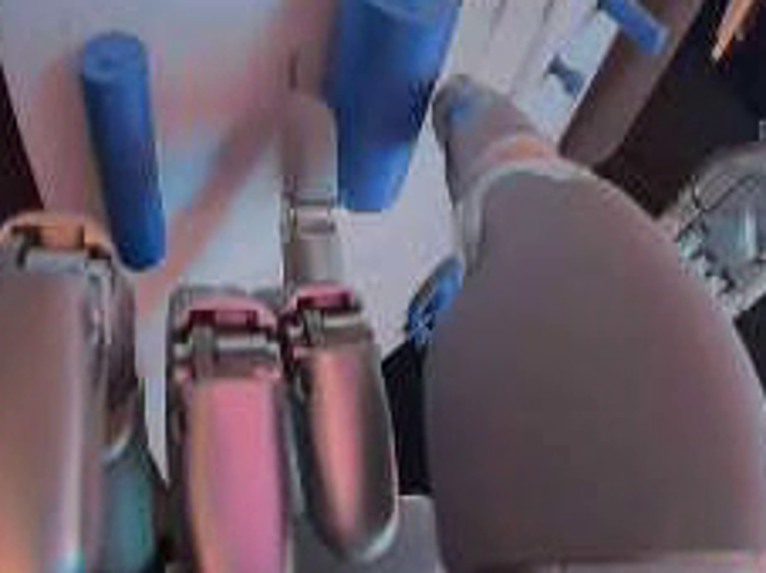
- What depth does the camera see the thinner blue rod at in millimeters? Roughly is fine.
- Depth: 85 millimeters.
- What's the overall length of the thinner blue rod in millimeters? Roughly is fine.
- close to 49 millimeters
